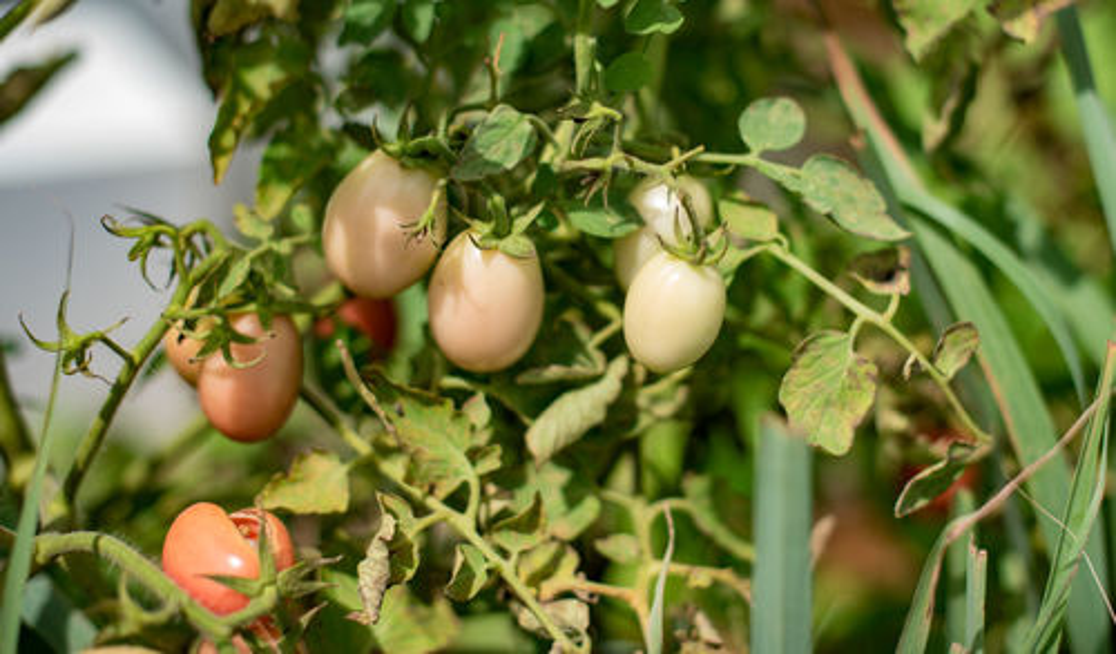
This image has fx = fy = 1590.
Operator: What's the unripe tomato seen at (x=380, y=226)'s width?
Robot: Around 4.6 centimeters.
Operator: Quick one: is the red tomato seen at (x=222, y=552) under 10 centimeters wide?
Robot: Yes.
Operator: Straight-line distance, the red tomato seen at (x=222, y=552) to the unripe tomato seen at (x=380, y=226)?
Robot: Around 13.5 centimeters.
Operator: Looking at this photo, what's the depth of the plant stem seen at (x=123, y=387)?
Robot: Around 60.6 centimeters.
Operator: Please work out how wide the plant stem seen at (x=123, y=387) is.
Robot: Around 0.6 centimeters.
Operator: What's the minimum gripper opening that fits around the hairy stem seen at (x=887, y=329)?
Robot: Around 0.4 centimeters.
